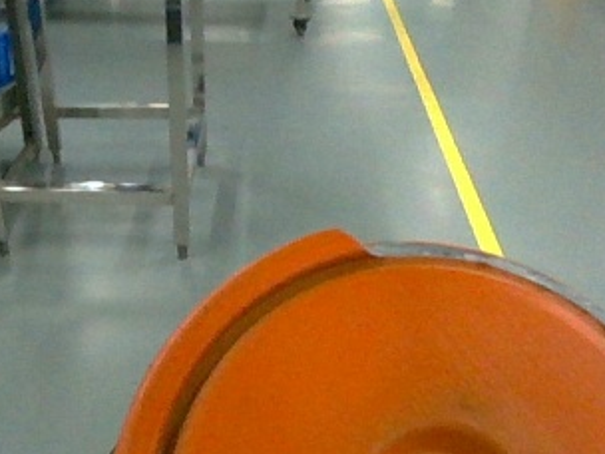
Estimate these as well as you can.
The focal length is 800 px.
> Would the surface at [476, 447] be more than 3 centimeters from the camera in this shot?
yes
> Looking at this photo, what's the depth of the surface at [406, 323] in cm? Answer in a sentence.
By my estimate, the surface at [406, 323] is 7.1 centimeters from the camera.
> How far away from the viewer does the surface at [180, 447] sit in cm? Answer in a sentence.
The distance from the camera to the surface at [180, 447] comes out to 6.9 centimeters.
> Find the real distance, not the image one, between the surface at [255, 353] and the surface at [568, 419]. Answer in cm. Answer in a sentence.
In the real scene, the surface at [255, 353] and the surface at [568, 419] are separated by 2.8 centimeters, point to point.
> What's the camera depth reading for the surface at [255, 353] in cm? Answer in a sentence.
The range from the camera to the surface at [255, 353] is 7.1 centimeters.
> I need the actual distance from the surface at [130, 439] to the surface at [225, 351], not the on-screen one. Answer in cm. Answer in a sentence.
Between the surface at [130, 439] and the surface at [225, 351], the distance is 1.2 centimeters.
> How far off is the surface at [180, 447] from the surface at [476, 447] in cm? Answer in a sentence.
The 3D distance between the surface at [476, 447] and the surface at [180, 447] comes to 2.6 centimeters.
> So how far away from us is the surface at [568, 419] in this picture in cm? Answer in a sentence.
The picture puts the surface at [568, 419] at a depth of 7.1 centimeters.
